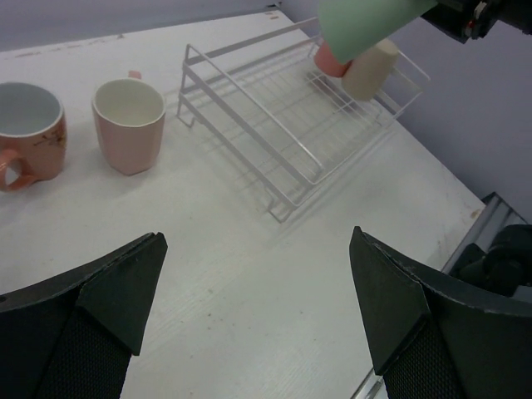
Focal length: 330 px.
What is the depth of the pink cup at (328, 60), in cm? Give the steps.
Actual size ≈ 7.3 cm
Edge pixels: (317, 51), (344, 73)
Size in pixels = √((344 - 317)² + (73 - 51)²) = 35 px
Depth = focal length × actual size / size in pixels = 330 × 7.3 / 35 = 68.8 cm
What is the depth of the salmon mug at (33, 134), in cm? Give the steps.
Actual size ≈ 11.2 cm
Edge pixels: (33, 85), (33, 182)
Size in pixels = 182 - 85 = 97 px
Depth = focal length × actual size / size in pixels = 330 × 11.2 / 97 = 38.1 cm
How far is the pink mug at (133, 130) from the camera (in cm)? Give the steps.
Actual size ≈ 12.0 cm
Edge pixels: (123, 79), (141, 171)
Size in pixels = √((141 - 123)² + (171 - 79)²) = 94 px
Depth = focal length × actual size / size in pixels = 330 × 12.0 / 94 = 42.1 cm
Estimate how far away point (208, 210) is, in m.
0.469
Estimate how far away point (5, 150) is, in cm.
33.0
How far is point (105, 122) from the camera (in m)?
0.361
